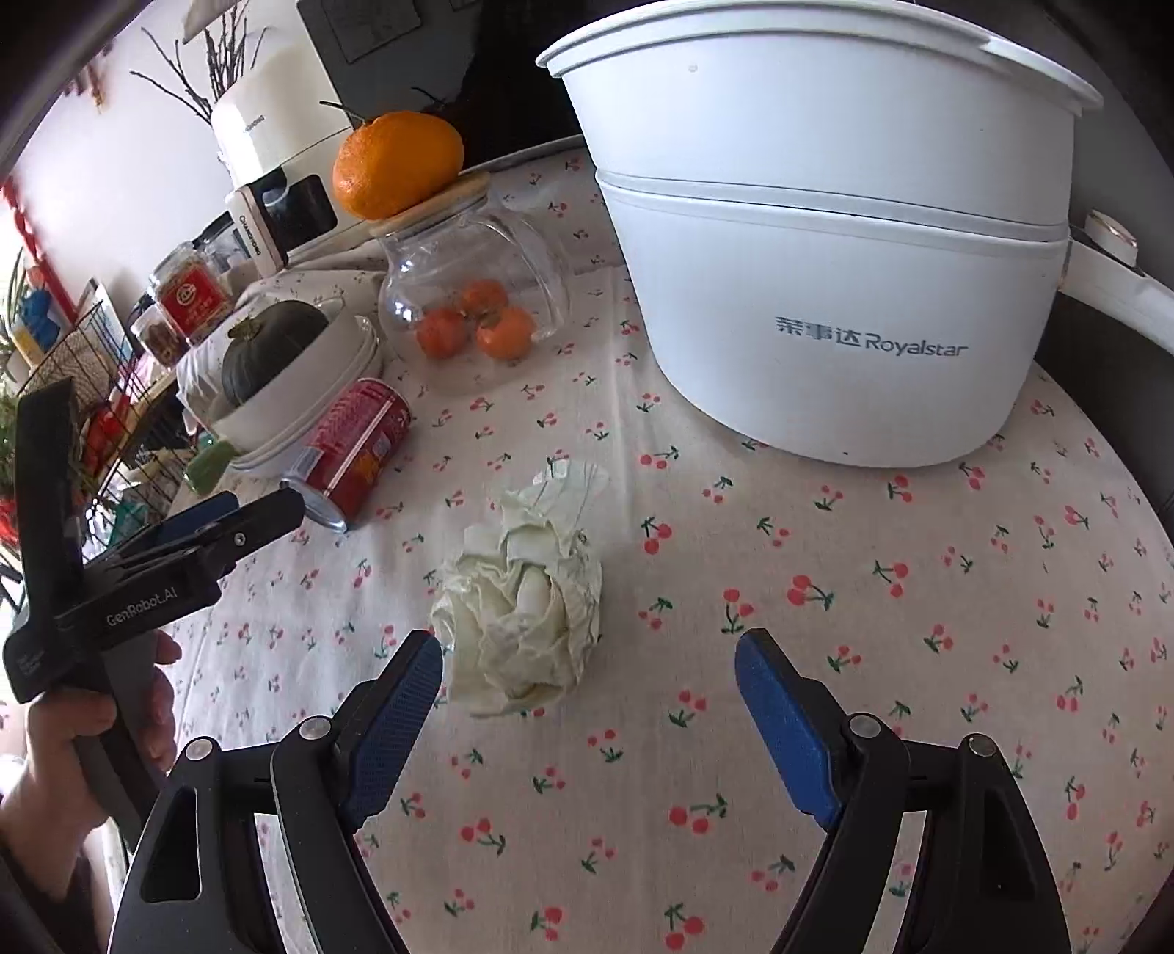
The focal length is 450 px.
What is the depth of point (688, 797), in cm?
12.3
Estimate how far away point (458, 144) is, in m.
0.19
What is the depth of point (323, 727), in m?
0.07
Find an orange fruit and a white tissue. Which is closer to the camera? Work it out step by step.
Orange fruit: at (503, 339), depth ≈ 27.7 cm
White tissue: at (515, 610), depth ≈ 13.1 cm
Compare the depths: 13.1 < 27.7
Answer: white tissue
